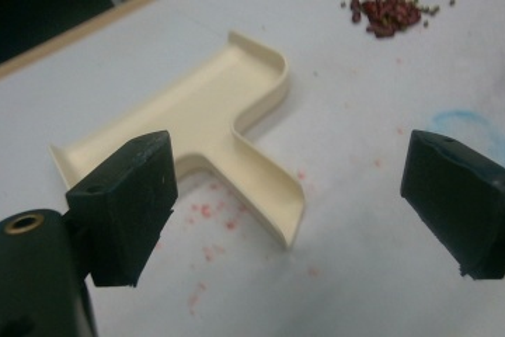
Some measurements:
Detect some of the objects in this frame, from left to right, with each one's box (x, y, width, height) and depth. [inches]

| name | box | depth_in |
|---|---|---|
| cream plastic scoop | [50, 32, 256, 215] | 9.2 |
| dark red bean | [408, 10, 13, 15] | 10.1 |

